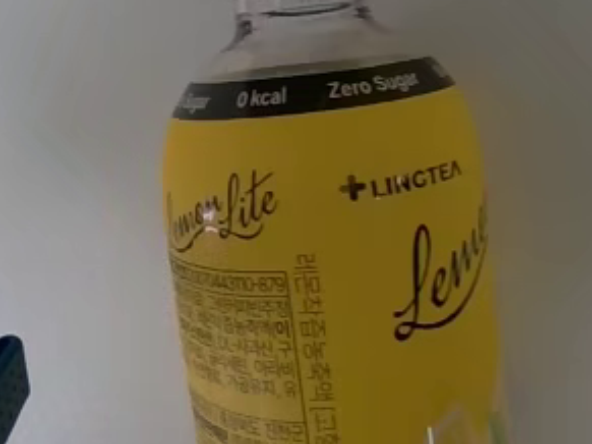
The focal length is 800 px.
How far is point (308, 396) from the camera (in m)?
0.13
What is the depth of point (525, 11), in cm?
17.5
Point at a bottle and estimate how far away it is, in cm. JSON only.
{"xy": [348, 383], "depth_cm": 13.2}
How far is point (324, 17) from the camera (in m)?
0.15
